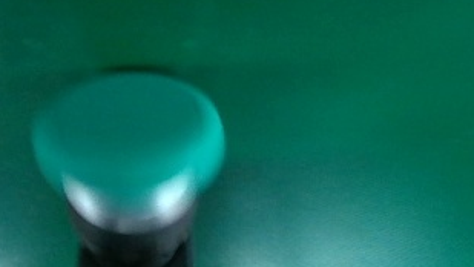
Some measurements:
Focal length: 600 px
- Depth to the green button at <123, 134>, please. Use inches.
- 5.1 inches.
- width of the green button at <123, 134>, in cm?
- Probably around 4.3 centimeters.
